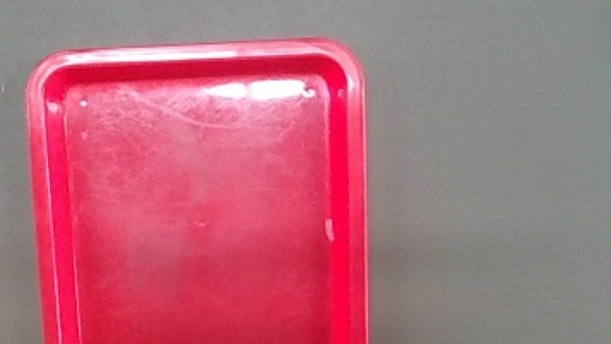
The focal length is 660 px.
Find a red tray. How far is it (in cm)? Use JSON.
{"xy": [201, 254], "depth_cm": 56.5}
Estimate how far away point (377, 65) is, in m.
0.543
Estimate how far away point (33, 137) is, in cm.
53.2
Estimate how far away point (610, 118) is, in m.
0.543
